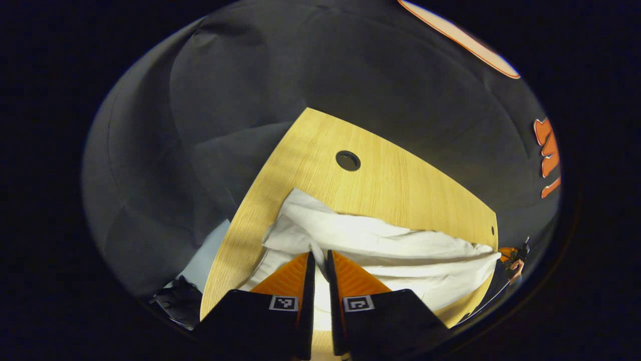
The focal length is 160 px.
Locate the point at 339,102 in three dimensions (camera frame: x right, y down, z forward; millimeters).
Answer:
(52, -240, 371)

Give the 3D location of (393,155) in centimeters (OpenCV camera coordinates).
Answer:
(22.1, -9.5, 43.8)

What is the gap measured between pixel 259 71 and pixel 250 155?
0.284 metres

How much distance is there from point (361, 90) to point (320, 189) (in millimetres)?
284

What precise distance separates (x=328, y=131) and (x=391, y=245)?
0.348 metres

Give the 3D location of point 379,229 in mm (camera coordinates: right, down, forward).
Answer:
(111, 97, 270)

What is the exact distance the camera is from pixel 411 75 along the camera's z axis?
0.752ft

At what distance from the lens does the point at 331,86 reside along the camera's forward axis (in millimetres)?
326

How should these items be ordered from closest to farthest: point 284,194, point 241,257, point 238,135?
1. point 241,257
2. point 284,194
3. point 238,135

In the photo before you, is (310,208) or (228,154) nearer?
(310,208)

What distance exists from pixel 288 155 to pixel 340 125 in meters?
0.206

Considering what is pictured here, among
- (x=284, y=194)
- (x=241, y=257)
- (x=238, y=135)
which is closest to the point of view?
(x=241, y=257)

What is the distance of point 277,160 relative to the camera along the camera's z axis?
31.9 centimetres

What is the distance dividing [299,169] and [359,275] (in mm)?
258

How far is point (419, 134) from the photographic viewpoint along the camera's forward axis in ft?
1.274

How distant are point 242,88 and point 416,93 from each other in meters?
0.413

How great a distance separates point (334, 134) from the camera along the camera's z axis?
1.348 ft

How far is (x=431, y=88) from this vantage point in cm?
23.8

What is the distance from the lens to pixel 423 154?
0.454 meters

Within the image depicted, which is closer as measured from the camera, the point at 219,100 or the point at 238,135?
the point at 219,100

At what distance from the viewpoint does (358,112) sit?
388 millimetres

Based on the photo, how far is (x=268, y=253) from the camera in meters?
0.208

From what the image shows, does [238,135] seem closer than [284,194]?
No
